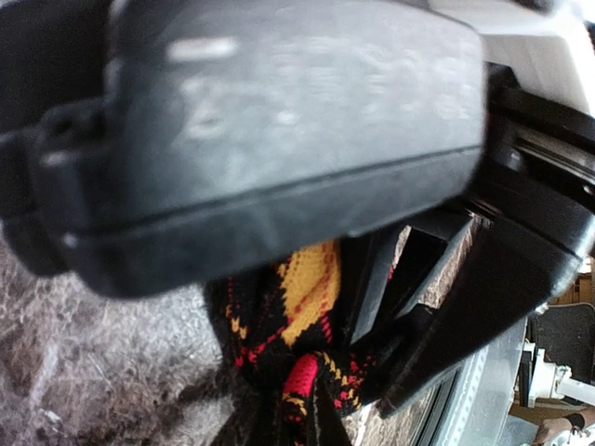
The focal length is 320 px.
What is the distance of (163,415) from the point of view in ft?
0.24

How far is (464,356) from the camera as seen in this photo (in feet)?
0.22

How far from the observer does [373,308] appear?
0.10 meters

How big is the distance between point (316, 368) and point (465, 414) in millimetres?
263

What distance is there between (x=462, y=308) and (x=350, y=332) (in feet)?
0.13

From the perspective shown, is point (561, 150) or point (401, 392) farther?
point (401, 392)

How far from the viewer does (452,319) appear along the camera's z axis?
70 mm

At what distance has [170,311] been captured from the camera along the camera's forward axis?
7.7 cm

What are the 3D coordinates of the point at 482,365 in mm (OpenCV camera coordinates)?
(200, 147, 267)

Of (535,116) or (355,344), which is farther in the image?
(355,344)

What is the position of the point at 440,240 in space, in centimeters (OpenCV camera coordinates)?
(4.6, 0.5, 8.9)

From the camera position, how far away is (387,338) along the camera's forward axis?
0.319 ft

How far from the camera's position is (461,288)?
2.68 inches

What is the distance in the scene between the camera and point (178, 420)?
75mm

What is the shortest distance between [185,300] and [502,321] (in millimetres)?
79

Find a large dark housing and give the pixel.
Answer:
(280, 122)

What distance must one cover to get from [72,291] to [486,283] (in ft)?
0.31
